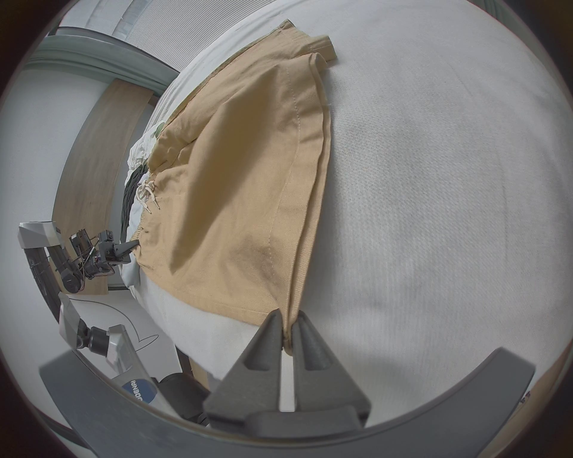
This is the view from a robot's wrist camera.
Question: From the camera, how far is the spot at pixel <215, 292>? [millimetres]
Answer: Looks like 134 mm.

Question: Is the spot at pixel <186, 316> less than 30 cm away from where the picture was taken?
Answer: yes

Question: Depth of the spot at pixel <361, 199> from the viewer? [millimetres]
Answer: I'd say 85 mm.

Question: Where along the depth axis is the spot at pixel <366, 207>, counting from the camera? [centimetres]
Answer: About 8.3 cm.

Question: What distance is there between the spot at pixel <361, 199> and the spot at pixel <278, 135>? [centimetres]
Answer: About 8.0 cm, straight-line.

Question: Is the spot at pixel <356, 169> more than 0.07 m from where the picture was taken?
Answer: yes

